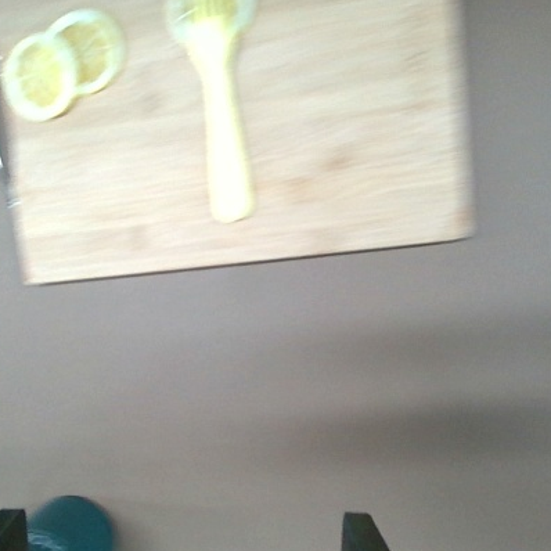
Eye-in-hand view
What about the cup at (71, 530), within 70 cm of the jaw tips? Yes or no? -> Yes.
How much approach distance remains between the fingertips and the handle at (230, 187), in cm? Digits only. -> 23.6
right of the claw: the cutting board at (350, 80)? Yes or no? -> Yes.
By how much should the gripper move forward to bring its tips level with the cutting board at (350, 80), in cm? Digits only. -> 22.6
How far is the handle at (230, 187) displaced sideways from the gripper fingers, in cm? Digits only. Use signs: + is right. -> 1.6
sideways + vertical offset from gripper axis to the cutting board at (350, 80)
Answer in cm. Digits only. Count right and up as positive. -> [9.8, 20.5]
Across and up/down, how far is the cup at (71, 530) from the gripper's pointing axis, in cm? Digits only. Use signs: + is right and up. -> [-10.8, -12.7]
